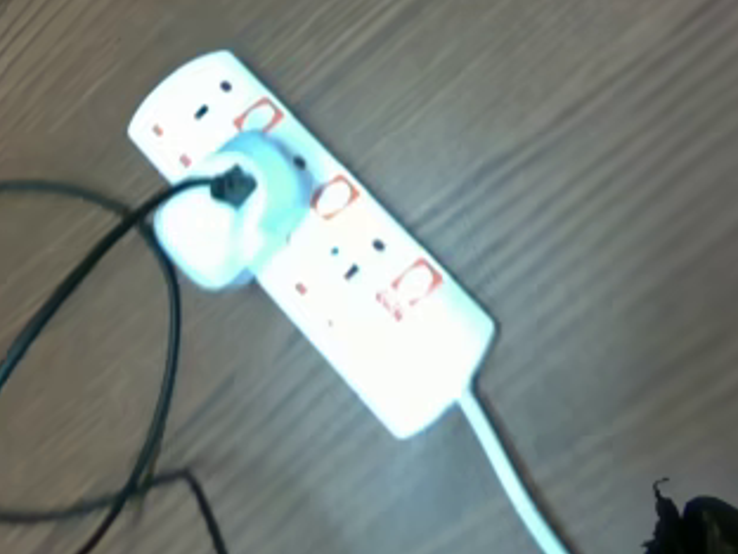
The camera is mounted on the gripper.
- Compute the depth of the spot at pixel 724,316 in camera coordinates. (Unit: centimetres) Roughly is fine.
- 34cm
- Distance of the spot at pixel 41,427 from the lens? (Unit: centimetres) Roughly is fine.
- 41cm
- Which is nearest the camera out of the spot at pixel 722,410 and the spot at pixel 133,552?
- the spot at pixel 722,410
